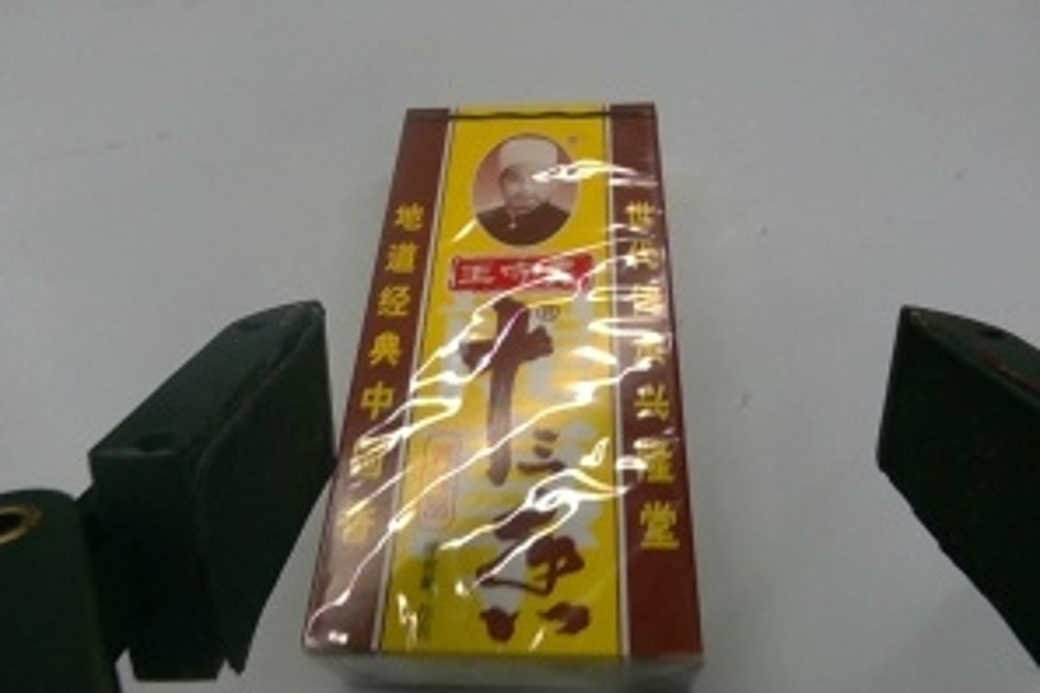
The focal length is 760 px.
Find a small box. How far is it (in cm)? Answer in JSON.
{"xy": [509, 572], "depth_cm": 11.5}
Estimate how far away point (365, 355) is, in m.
0.139
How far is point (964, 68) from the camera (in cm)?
21.2
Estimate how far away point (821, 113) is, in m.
0.205
